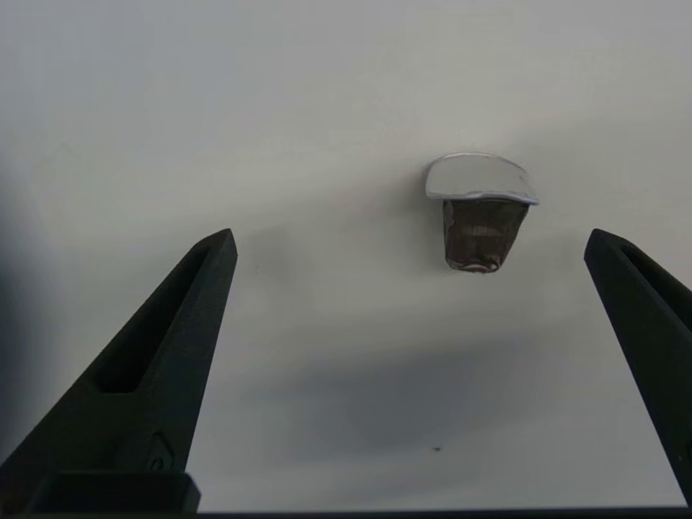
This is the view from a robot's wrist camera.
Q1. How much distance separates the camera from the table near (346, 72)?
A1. Its depth is about 14.0 centimeters.

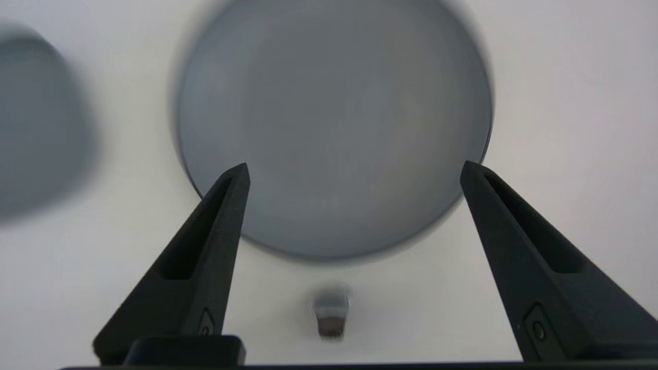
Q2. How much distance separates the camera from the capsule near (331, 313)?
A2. Its depth is about 23.4 centimeters.

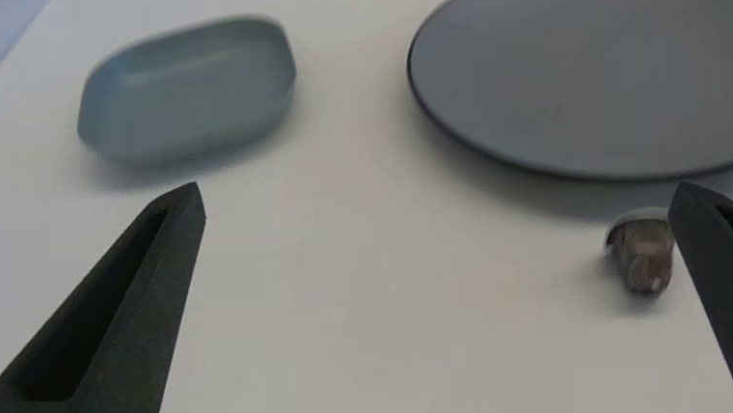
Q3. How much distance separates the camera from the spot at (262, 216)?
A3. Its depth is about 32.5 centimeters.

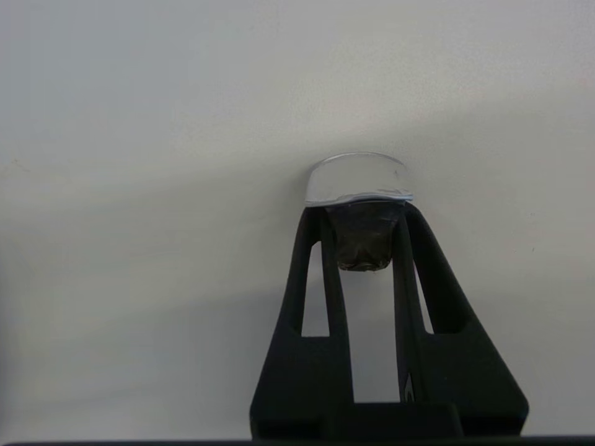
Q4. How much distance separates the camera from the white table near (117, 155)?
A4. Its depth is about 13.5 centimeters.

